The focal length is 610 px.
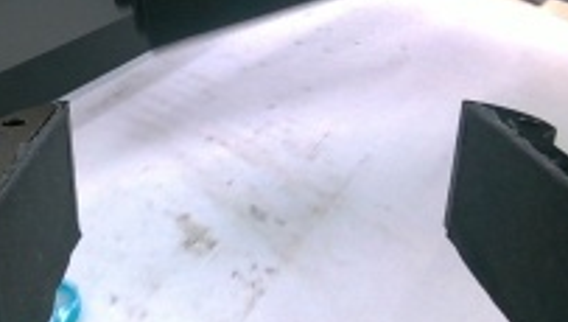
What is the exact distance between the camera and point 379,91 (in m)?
0.362

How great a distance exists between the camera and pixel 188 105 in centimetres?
30.8

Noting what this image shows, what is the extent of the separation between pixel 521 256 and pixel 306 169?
195 mm

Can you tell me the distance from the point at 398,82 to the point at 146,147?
17.1cm

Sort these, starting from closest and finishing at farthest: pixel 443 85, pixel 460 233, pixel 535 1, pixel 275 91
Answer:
pixel 460 233 → pixel 275 91 → pixel 443 85 → pixel 535 1

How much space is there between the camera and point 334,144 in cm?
30.9

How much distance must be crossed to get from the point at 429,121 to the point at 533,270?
26.3 cm

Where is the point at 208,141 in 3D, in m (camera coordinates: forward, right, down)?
(0.287, -0.036, -0.009)

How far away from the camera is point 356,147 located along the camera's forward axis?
12.26 inches

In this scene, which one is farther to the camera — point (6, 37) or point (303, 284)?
point (6, 37)

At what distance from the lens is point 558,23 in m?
0.515

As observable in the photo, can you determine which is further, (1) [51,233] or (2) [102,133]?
(2) [102,133]

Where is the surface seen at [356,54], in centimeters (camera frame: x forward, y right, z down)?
(39.2, 4.5, -6.8)

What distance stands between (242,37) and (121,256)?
19.6 centimetres

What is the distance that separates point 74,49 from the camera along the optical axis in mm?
279

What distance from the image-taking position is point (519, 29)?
485 millimetres

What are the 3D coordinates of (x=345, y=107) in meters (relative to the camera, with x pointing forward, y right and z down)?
(0.338, 0.033, -0.029)

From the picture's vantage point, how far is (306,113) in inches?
12.84

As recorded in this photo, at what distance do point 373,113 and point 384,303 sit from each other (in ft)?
0.439

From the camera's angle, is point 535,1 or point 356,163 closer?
point 356,163

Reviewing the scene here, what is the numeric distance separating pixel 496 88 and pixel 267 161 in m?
0.186

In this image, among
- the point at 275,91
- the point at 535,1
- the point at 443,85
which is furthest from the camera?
the point at 535,1

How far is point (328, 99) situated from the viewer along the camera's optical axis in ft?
1.120
